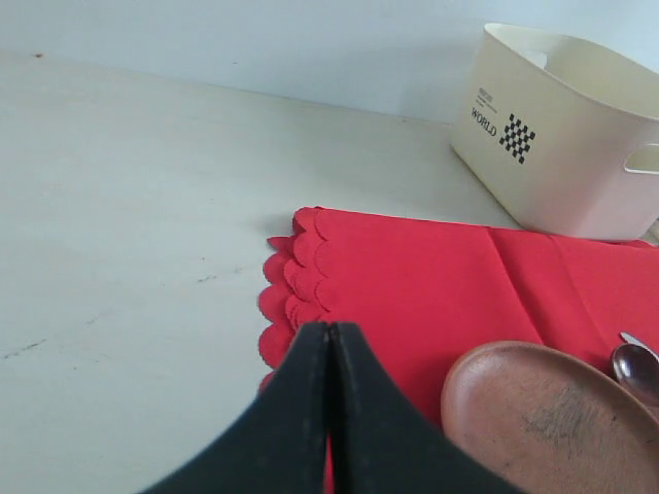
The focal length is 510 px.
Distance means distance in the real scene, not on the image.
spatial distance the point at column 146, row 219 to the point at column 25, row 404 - 17.1 cm.
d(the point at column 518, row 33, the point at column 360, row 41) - 18.2 cm.
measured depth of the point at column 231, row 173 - 48.6 cm.
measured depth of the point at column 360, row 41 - 61.5 cm.
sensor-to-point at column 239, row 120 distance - 57.7 cm.
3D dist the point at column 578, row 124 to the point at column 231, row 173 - 31.1 cm.
